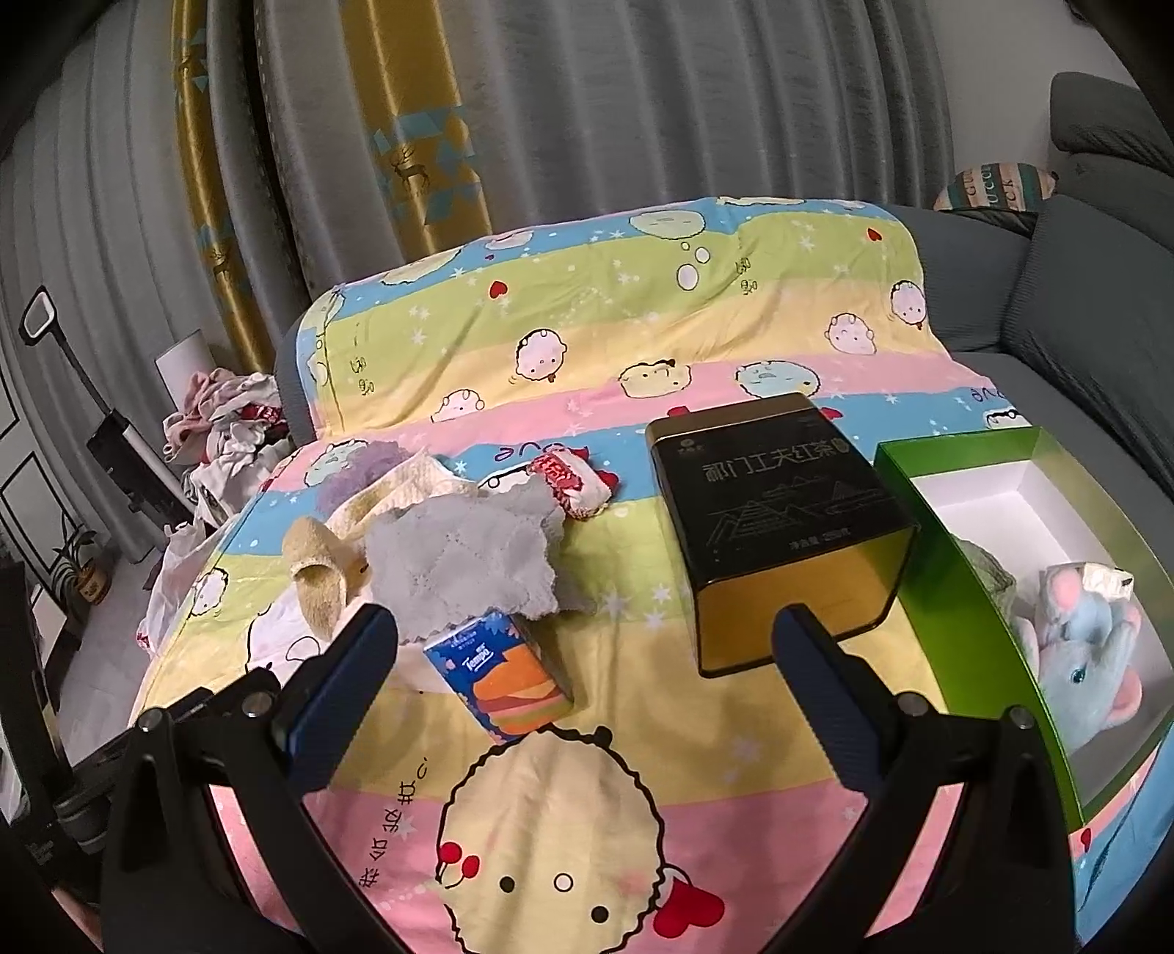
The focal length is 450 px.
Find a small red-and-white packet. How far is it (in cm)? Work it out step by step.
Position in the image: (577, 483)
Edge pixels: (545, 450), (602, 510)
Apparent size = sqrt((602 - 545)^2 + (510 - 450)^2) = 83 px
Physical size: about 6.9 cm
Depth = focal length * physical size / apparent size = 450 * 6.9 / 83 = 37.4 cm
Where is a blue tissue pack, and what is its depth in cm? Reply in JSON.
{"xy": [507, 679], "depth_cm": 21.1}
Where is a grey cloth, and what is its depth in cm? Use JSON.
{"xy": [470, 558], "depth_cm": 23.7}
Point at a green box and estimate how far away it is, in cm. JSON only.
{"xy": [946, 580], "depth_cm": 17.9}
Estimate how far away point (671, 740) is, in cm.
20.7
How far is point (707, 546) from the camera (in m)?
0.20
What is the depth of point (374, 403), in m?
0.60
